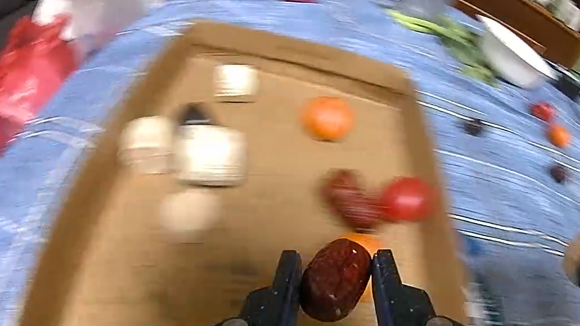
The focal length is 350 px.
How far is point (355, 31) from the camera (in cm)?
40.4
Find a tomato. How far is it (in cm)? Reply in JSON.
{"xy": [409, 199], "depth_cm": 21.3}
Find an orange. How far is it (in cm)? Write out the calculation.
Pixel: (328, 118)
Edge pixels: (300, 116), (354, 121)
Apparent size = √((354 − 300)² + (121 − 116)²) = 54 px
Actual size ≈ 3.9 cm
Depth = focal length × actual size ÷ apparent size = 350 × 3.9 ÷ 54 = 25.3 cm
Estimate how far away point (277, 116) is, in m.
0.260
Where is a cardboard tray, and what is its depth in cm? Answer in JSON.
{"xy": [114, 286], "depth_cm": 14.0}
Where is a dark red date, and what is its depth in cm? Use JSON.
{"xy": [336, 286], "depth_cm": 11.2}
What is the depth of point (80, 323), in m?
0.121
